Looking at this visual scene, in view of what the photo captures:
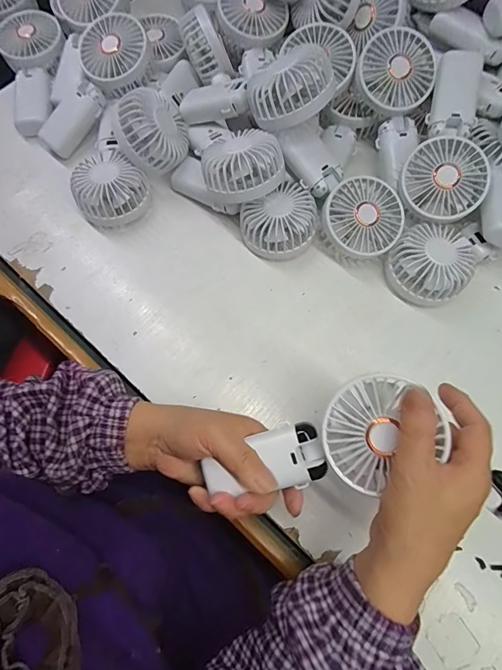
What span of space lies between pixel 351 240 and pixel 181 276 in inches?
7.64

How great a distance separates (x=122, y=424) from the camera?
32.6 cm

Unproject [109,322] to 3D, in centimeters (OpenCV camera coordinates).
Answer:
(-15.6, -1.4, 43.0)

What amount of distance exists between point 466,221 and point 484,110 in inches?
4.95

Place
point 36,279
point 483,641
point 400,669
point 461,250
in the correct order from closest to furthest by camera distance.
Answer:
point 400,669 < point 483,641 < point 461,250 < point 36,279

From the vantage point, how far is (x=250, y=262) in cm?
45.4

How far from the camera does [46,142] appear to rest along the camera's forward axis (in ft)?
1.664

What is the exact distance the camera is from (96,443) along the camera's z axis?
1.066ft

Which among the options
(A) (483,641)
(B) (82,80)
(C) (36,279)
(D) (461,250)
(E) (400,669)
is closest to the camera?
(E) (400,669)

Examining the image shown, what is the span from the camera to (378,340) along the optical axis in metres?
0.421

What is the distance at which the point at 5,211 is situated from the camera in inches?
19.28

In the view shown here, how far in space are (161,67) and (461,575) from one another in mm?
675

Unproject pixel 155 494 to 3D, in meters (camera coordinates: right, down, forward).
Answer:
(-0.109, 0.181, 0.443)

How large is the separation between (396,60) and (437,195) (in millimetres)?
161

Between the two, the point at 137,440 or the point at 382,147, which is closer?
the point at 137,440

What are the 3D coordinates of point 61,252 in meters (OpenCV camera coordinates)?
(-0.226, -0.098, 0.465)

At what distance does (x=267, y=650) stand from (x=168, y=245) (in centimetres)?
39.5

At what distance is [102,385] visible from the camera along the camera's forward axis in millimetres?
335

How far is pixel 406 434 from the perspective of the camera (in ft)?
0.824

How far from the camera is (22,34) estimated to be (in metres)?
0.532

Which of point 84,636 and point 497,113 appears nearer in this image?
point 84,636

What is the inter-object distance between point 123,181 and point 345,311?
298 mm

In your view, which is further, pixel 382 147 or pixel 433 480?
pixel 382 147
